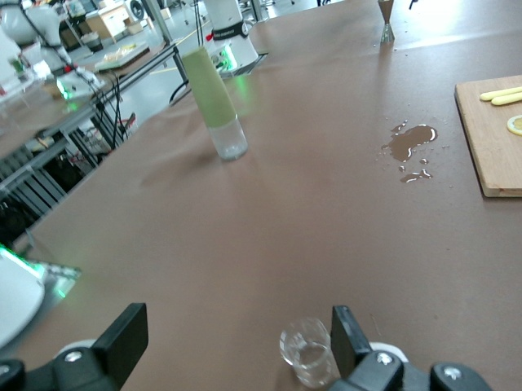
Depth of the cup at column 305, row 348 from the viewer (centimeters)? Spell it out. Thirty-six centimetres.
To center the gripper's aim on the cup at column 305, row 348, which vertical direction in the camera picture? Down.
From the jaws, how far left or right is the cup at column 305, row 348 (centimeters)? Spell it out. Right by six centimetres.
